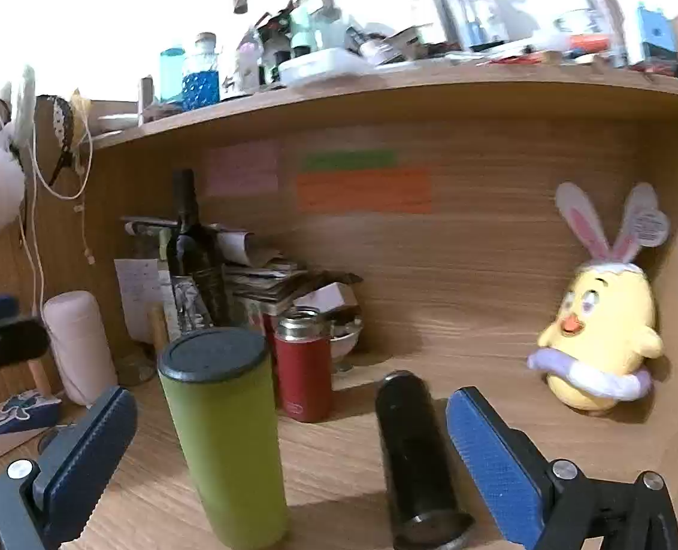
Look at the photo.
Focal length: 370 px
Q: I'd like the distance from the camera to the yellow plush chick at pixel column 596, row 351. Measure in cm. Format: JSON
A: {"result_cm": 32.2}
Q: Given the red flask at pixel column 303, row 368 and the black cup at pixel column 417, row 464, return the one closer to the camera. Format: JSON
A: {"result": "black cup"}
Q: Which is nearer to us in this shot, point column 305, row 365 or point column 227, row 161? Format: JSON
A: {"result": "point column 305, row 365"}
